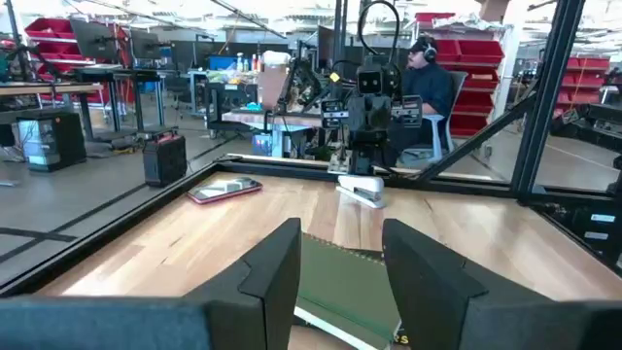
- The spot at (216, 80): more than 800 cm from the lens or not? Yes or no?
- No
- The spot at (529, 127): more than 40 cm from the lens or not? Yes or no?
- Yes
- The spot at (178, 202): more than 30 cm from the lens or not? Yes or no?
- Yes
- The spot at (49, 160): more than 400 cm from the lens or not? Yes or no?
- No
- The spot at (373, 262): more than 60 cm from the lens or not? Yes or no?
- No
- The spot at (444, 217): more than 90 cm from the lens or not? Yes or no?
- No
